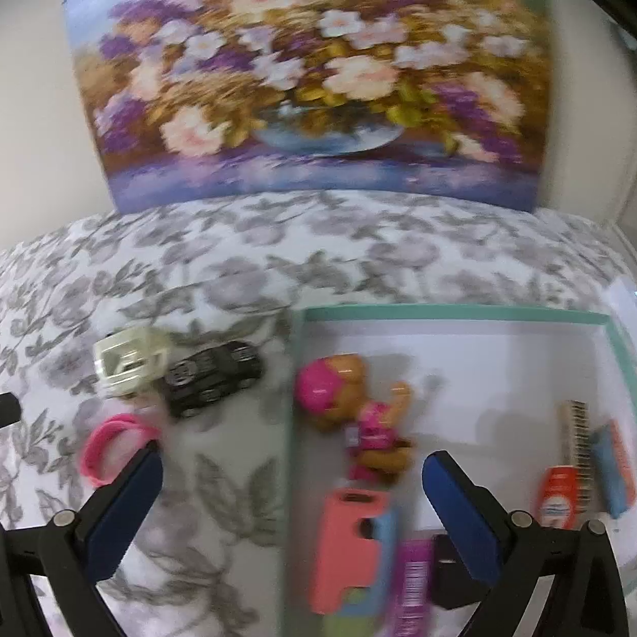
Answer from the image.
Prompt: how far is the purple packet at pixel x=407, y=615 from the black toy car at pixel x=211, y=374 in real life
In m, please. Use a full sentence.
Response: The black toy car at pixel x=211, y=374 and the purple packet at pixel x=407, y=615 are 0.185 meters apart.

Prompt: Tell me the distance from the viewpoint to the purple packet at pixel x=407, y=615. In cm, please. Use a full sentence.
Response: The purple packet at pixel x=407, y=615 lies at roughly 11.5 centimeters from the camera.

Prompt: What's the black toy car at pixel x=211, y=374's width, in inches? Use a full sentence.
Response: The black toy car at pixel x=211, y=374 is roughly 1.3 inches across.

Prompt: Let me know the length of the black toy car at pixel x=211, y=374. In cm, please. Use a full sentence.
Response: In the real world, the longest dimension of the black toy car at pixel x=211, y=374 is about 7.1 centimeters.

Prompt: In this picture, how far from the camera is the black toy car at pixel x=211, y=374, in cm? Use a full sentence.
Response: Relative to the camera, the black toy car at pixel x=211, y=374 sits at a depth of 19.5 centimeters.

